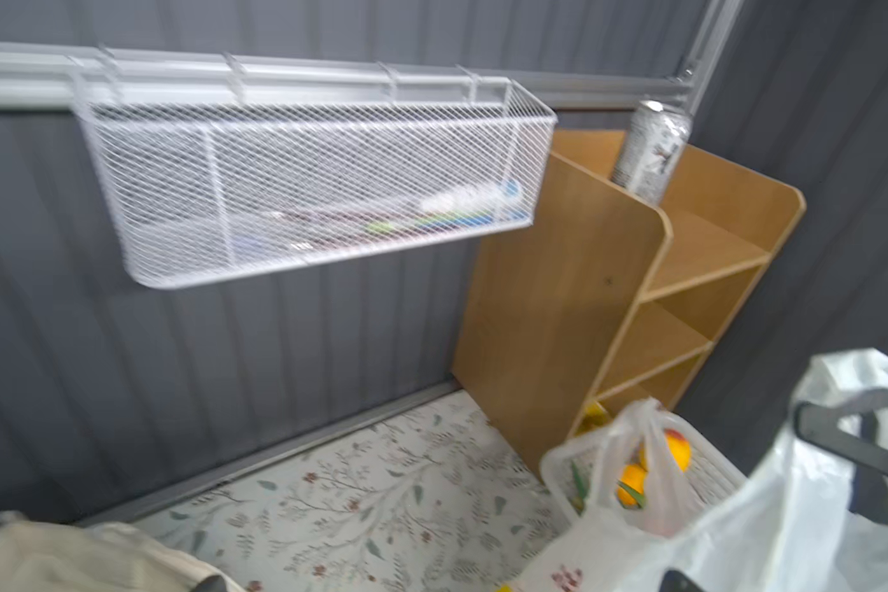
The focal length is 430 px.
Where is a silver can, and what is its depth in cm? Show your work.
Pixel: (658, 135)
Endpoints: (625, 139), (677, 162)
Apparent size = √((677 − 625)² + (162 − 139)²) = 57 px
Actual size ≈ 5.6 cm
Distance = focal length × actual size ÷ apparent size = 430 × 5.6 ÷ 57 = 42.2 cm
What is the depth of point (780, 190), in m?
0.58
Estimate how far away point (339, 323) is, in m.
0.60
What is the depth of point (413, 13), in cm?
41.9
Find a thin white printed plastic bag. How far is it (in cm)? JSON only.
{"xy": [781, 530], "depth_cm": 19.5}
